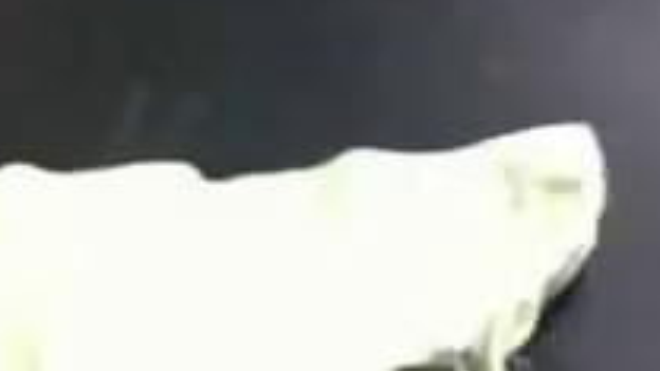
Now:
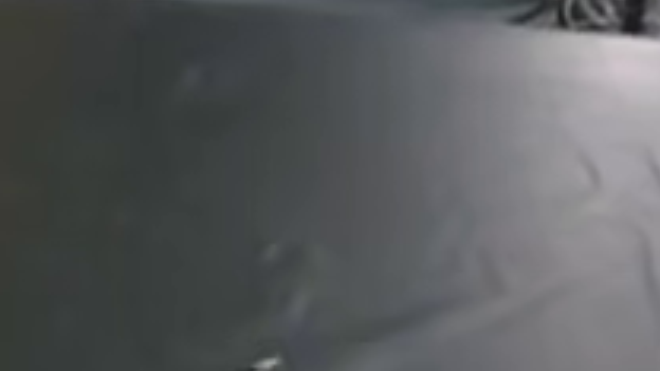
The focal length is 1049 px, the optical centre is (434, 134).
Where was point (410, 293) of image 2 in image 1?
out of view
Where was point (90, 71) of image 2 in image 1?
out of view
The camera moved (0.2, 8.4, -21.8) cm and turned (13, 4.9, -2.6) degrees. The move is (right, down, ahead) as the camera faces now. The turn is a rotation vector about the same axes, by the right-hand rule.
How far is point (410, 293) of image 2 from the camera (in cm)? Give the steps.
Same point in image 1: out of view, so can't triangulate
Depth by eye ≈ 35.5 cm
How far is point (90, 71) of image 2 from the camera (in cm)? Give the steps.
Same point in image 1: out of view, so can't triangulate
Depth by eye ≈ 51.0 cm
